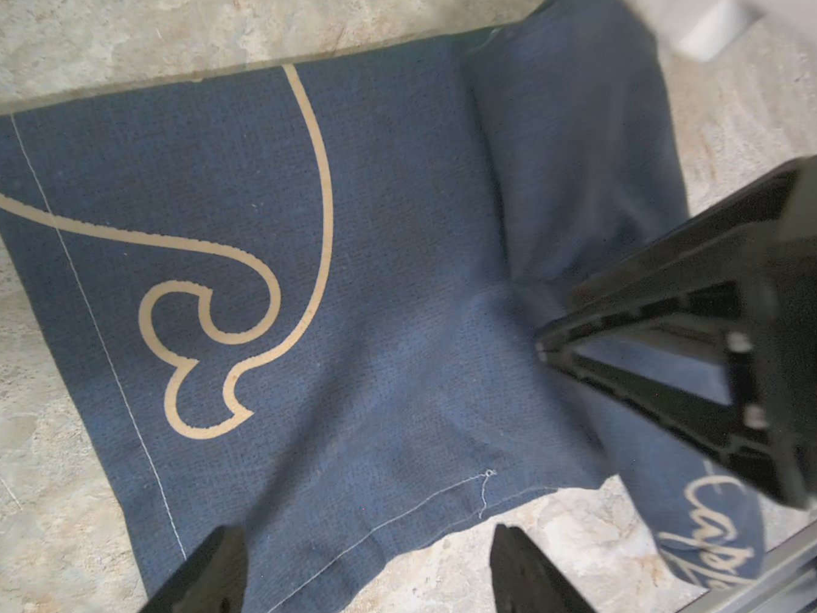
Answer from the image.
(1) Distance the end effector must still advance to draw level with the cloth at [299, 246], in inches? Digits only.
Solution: 4.2
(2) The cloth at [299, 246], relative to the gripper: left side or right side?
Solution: left
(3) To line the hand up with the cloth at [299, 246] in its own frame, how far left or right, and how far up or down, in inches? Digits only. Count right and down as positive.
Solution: [-1.3, -1.0]
